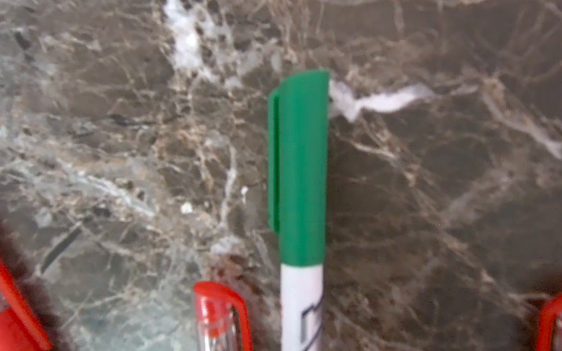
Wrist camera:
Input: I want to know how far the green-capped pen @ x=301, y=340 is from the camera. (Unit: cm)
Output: Approx. 8.7 centimetres.
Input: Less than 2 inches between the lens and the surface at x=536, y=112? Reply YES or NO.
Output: NO.
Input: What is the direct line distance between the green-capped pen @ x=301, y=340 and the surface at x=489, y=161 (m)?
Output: Approx. 0.061 metres.
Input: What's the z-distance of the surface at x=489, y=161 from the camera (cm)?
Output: Approx. 9.1 centimetres.
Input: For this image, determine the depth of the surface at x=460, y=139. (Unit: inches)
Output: Approx. 3.6 inches.
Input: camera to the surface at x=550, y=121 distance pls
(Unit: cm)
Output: Approx. 8.9 centimetres.
